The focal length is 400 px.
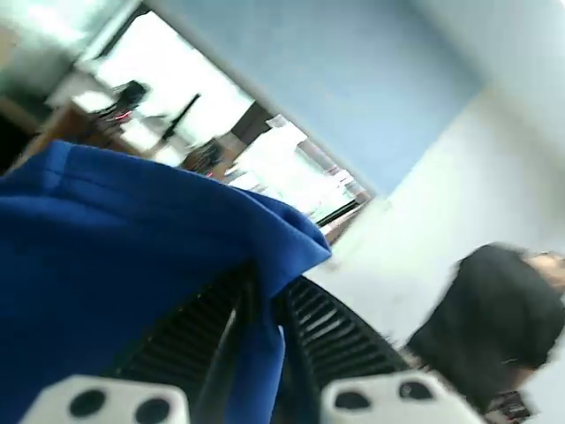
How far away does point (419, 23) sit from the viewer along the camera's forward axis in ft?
7.37

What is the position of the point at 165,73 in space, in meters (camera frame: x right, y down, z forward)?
(-0.583, -0.692, 2.086)

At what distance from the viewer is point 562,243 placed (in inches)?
104.41

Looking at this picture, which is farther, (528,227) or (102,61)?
(528,227)

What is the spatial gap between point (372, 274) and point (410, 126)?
0.91m

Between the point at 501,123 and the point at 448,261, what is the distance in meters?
0.90

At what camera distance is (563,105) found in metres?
2.15

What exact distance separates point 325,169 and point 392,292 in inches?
34.82

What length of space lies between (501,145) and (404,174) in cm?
65.0

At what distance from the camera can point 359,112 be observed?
7.454 feet

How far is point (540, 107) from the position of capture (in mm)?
2267

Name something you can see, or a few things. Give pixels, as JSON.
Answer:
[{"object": "blue shirt", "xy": [115, 256]}]

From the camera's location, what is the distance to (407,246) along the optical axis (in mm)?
2464

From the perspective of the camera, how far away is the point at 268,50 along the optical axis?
2138 millimetres

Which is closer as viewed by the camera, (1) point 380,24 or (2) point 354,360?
(2) point 354,360

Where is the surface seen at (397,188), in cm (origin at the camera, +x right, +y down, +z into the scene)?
(71.1, -11.0, 237.9)

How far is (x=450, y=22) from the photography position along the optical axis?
220.0 centimetres

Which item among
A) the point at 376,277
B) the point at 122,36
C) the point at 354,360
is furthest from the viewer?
the point at 376,277
